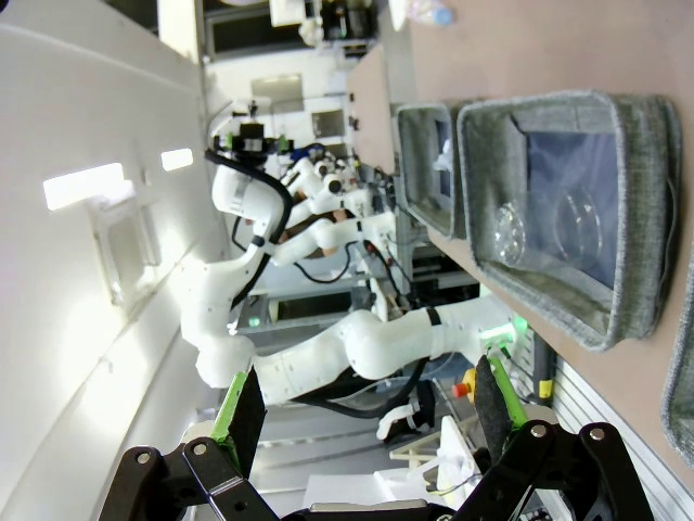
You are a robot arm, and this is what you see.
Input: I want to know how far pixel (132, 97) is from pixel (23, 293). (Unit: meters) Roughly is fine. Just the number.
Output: 2.2
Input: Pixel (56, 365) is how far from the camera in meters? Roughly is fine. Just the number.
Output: 1.7
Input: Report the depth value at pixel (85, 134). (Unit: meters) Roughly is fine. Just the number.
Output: 2.2
